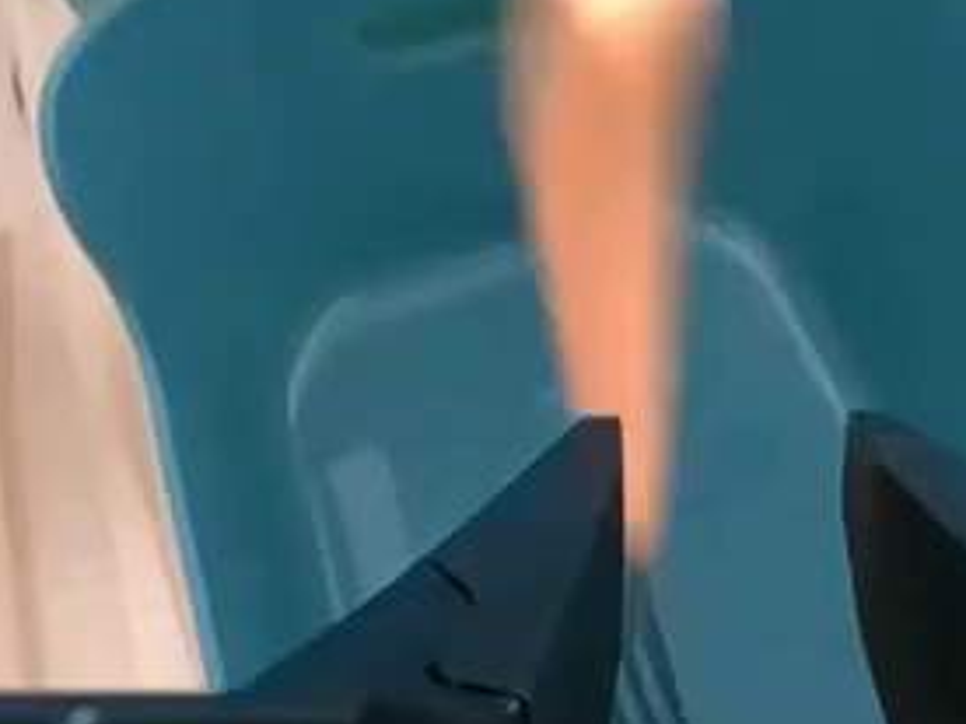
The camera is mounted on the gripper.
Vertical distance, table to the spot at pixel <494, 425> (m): 0.000
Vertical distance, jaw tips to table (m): 0.182
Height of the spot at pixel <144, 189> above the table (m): 0.085
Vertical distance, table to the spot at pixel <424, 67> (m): 0.073
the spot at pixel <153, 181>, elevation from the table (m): 0.084
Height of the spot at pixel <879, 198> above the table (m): 0.053
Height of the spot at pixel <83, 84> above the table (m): 0.111
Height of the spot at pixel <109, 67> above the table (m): 0.110
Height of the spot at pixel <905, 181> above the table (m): 0.064
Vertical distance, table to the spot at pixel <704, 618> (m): 0.000
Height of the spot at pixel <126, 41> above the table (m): 0.111
